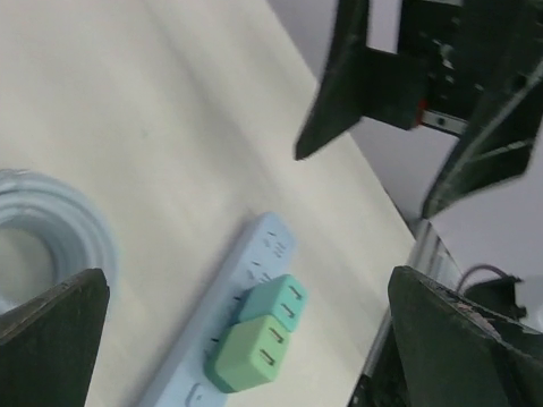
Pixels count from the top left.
What's the 3D distance the surface at (x=339, y=226) to the surface at (x=371, y=255)? No need to be exact.
Answer: 3 inches or so.
What's the 3D distance the surface at (x=210, y=27) to the surface at (x=187, y=298)? No need to be exact.
Answer: 13 inches or so.
What's the 3D distance the surface at (x=390, y=14) to the surface at (x=255, y=352)? No need to be exact.
Answer: 23 inches or so.
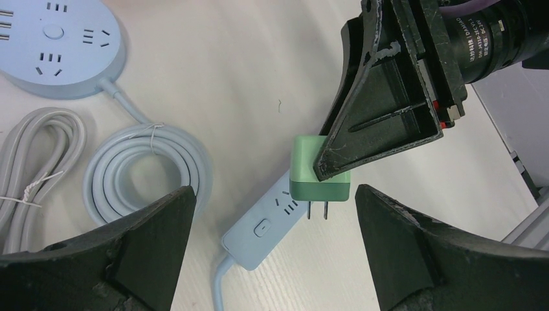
What's the 3D distance the surface at (x=302, y=251) to the surface at (x=175, y=135)? No need to be exact.
Answer: 7 inches or so.
What's the 3D distance the surface at (x=450, y=78) to the surface at (x=492, y=30)? No need to be exact.
Answer: 2 inches or so.
What's the 3D distance the surface at (x=61, y=160) to the surface at (x=491, y=181)? No need to be exact.
Answer: 23 inches or so.
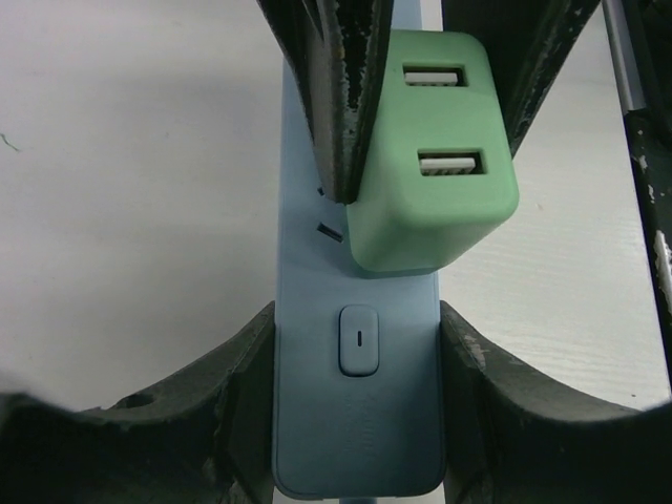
What's the 3D distance the surface at (x=158, y=125) to the surface at (x=436, y=141)? No need to be exact.
Answer: 7 inches or so.
What's the 3D distance the surface at (x=315, y=218) to the surface at (x=253, y=372)? No need to be exact.
Answer: 2 inches or so.
What's the 3D distance the surface at (x=261, y=81) to the surface at (x=282, y=169)? No need to be exact.
Answer: 5 inches or so.
